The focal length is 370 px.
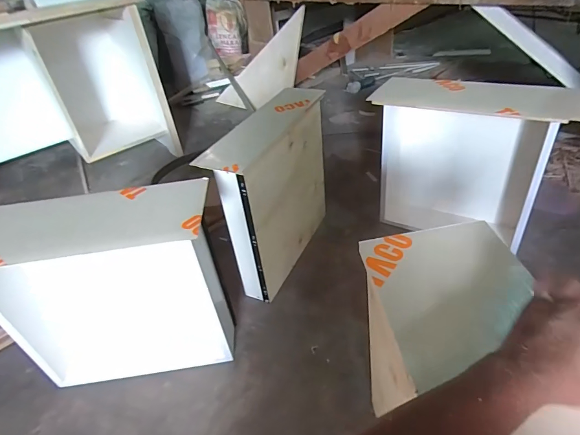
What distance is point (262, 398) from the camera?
857 millimetres

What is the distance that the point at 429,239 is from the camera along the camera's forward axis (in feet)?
1.774

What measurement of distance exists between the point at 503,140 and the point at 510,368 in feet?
3.149

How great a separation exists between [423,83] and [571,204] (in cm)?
76.5

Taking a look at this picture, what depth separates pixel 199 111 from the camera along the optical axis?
2.786 metres

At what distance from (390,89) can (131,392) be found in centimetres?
107.6

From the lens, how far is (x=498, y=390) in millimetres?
309

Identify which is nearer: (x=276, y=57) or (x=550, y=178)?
(x=550, y=178)

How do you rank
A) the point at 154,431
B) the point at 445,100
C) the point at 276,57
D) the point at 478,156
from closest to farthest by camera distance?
the point at 154,431 → the point at 445,100 → the point at 478,156 → the point at 276,57

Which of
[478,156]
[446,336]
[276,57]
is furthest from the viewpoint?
[276,57]

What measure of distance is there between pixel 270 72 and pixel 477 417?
7.610 feet

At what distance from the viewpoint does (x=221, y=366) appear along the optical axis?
95.2cm

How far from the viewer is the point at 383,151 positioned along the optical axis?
119.4 centimetres

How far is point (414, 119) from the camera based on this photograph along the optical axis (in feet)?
3.958

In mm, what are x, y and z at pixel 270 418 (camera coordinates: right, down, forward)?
(-44, 451, 827)

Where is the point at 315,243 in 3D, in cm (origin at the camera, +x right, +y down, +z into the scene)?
(8.8, 8.9, 125.3)

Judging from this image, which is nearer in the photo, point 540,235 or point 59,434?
point 59,434

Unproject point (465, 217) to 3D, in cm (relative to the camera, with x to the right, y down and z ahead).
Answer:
(59.2, 0.1, 124.3)

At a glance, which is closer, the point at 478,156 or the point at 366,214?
the point at 478,156

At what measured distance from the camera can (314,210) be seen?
4.272 feet

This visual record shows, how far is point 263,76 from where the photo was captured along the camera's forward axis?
93.47 inches

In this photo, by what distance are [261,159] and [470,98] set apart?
1.913ft

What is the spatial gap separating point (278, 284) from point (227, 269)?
0.347 meters
